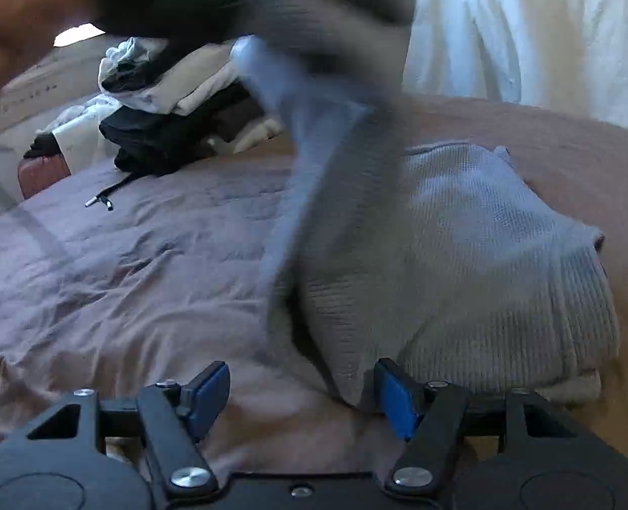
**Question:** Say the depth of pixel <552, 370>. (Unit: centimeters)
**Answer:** 12.5

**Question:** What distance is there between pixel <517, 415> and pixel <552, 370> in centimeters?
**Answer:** 7.3

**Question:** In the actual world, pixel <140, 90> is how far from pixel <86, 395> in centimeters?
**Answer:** 53.5

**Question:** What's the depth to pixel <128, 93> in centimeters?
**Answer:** 50.6

